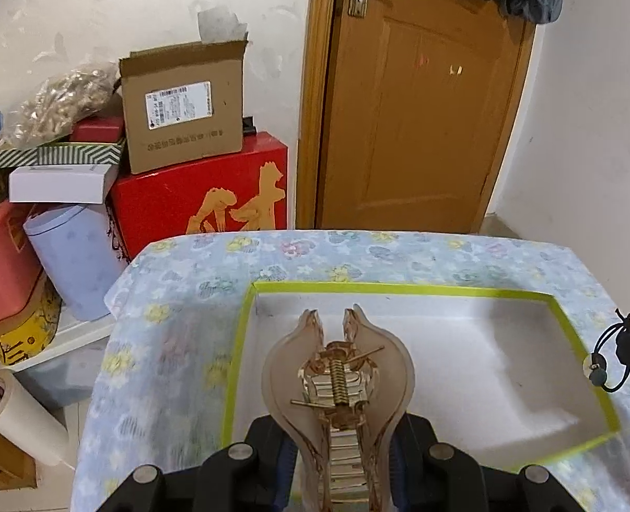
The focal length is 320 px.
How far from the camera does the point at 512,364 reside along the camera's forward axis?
0.713 feet

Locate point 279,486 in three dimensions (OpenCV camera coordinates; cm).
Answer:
(-1.0, 5.6, 6.5)

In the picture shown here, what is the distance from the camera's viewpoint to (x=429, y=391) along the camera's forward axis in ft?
0.66

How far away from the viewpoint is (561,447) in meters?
0.15

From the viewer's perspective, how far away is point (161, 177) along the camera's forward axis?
1.938 feet

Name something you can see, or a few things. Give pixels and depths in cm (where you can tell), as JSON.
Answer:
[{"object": "tray", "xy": [579, 337]}, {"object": "hair clip", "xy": [339, 392], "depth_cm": 9.3}]

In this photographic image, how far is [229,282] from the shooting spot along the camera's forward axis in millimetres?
288

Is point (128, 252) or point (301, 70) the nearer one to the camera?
point (128, 252)

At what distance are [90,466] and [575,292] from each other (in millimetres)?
517

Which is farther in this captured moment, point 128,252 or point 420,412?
point 128,252

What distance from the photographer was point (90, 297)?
55.0cm

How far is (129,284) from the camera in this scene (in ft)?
1.05

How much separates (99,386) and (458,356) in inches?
11.10

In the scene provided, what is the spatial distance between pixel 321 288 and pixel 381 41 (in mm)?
799

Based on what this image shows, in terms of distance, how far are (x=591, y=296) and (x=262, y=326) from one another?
0.40m

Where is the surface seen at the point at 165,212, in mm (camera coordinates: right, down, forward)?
(-320, -103, 638)

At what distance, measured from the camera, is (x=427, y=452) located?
0.07m

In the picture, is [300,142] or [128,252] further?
[300,142]
